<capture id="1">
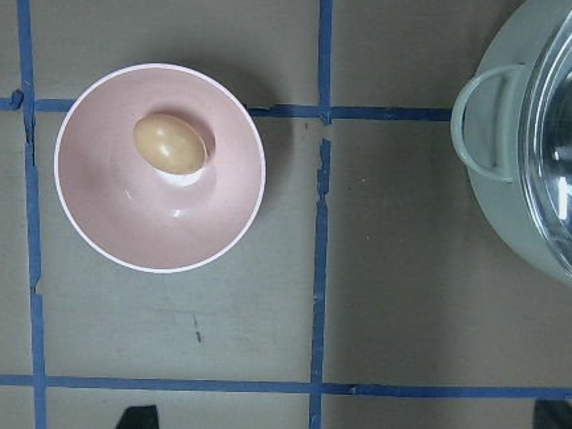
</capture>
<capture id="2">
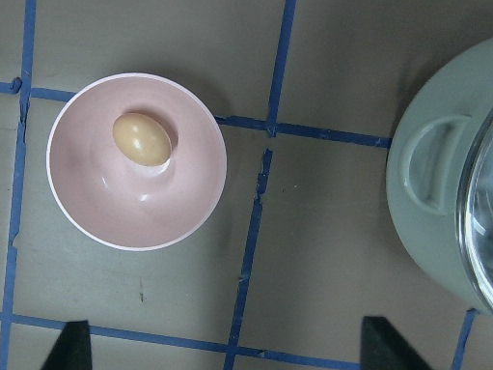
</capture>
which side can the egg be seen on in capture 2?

left

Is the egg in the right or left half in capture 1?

left

